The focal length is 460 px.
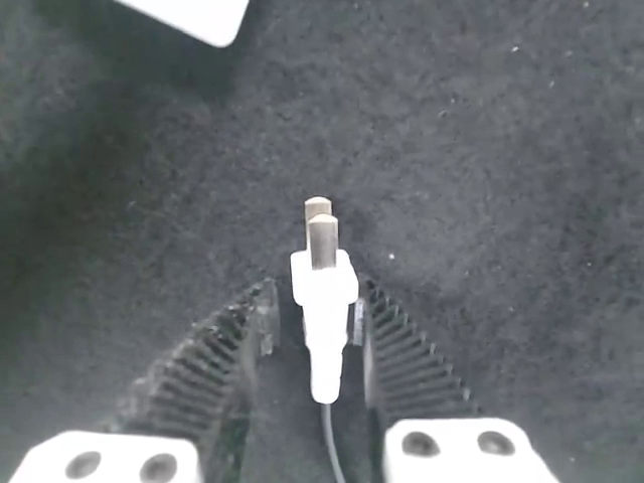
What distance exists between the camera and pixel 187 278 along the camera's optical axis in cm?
12.2

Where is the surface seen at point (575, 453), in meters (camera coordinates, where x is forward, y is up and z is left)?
(0.139, -0.066, -0.079)

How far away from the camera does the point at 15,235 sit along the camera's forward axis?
0.12 meters

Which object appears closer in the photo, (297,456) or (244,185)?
(244,185)

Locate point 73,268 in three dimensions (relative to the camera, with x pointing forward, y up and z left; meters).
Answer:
(0.120, -0.009, 0.064)

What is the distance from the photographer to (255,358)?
11.0 cm

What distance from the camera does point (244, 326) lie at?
10.5 cm

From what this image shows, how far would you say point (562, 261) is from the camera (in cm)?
12.4

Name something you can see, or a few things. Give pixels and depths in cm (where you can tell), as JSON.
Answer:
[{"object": "white two-prong plug", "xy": [324, 301], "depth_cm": 10.7}, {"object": "thin cable", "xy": [330, 444]}]

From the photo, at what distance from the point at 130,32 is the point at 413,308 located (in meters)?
0.10

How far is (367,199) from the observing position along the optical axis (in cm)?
11.8

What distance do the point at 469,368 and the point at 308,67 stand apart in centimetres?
9.3

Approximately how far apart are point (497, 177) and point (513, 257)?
0.02m

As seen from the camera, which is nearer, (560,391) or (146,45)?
(146,45)

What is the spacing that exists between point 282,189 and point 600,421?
0.384 feet

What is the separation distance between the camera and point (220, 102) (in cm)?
11.1

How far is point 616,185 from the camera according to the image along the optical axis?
0.12 metres
